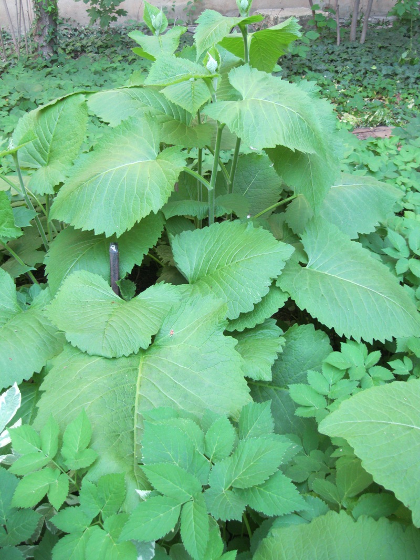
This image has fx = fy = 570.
Not the length, the width: how wide is the dark metal stake at (114,266)?
Options: 0.02 meters | 0.03 meters
0.02 meters
Which one is less deep in the scene, the large green leaf at (148,383) or the dark metal stake at (114,266)?
Options: the dark metal stake | the large green leaf
the large green leaf
How far is the green plant stem at (215,174) from where the picture was taken?
Options: 1.82 meters | 1.08 meters
1.08 meters
